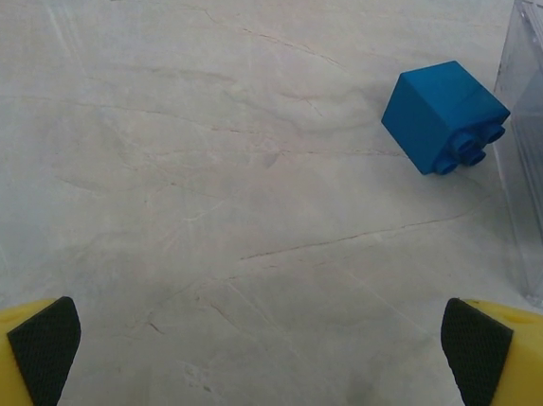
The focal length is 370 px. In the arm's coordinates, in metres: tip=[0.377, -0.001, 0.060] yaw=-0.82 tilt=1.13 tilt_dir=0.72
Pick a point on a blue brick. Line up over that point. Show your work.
Blue brick: pixel (444, 114)
Where the gripper would land: (253, 362)
Error right in the picture ~ 0.080 m
Error up in the picture ~ 0.087 m
Picture right, in the arm's axes = (cos(yaw), sin(yaw)) = (cos(-0.82), sin(-0.82)) = (0.682, -0.731)
Picture up, in the arm's axes = (-sin(yaw), cos(yaw)) = (0.731, 0.682)
Move = error right * picture right + error up * picture up = 0.080 * (0.682, -0.731) + 0.087 * (0.731, 0.682) = (0.118, 0.001) m
Target = tip + move = (0.377, -0.001) + (0.118, 0.001) = (0.495, 0.000) m
Distance to move = sqrt(0.118**2 + 0.001**2) = 0.118 m
Lined up to begin with (within 0.02 m)? 0.118 >= 0.02, so no
